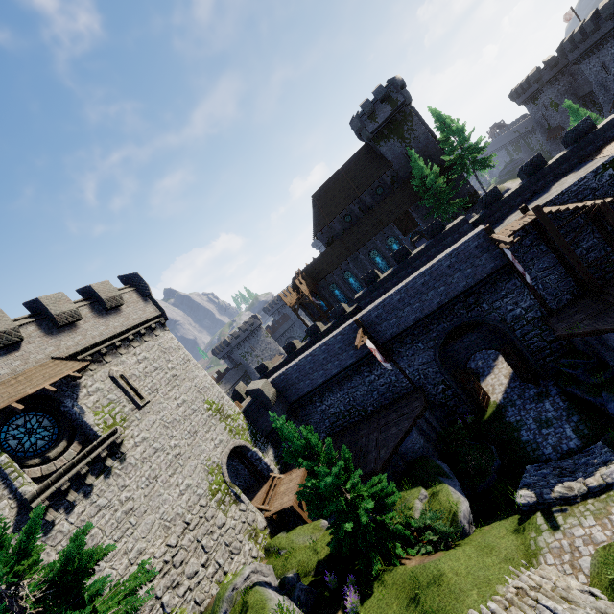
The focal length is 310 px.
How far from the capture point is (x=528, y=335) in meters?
20.0

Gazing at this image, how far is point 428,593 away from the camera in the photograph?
10.1 meters

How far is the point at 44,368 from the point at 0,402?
93.5 inches

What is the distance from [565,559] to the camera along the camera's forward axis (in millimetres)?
10219

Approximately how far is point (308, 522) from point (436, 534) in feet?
25.0

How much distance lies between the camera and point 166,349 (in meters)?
21.2

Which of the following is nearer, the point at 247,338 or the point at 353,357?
the point at 353,357

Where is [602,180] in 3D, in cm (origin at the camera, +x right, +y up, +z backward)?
(1618, 690, -1678)

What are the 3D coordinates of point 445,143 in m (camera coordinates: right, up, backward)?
(16.41, 19.36, -36.34)

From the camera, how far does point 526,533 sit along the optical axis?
1168 cm

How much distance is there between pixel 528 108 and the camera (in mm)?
63281

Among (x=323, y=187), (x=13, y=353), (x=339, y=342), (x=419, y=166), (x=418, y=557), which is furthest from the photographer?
(x=323, y=187)

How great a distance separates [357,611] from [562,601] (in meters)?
6.55

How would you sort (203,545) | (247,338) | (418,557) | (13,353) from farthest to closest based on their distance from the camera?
(247,338) → (203,545) → (13,353) → (418,557)

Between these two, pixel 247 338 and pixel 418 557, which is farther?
pixel 247 338

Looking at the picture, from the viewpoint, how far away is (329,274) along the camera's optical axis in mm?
47594

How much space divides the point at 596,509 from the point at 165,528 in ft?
58.5

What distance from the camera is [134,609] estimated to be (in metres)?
8.35

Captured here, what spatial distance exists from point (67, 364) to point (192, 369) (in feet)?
25.6

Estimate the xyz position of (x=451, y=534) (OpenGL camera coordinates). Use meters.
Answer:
(5.86, -9.25, -12.47)

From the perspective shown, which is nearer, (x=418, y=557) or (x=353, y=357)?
(x=418, y=557)

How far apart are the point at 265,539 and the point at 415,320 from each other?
16218 millimetres

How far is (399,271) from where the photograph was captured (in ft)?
78.5
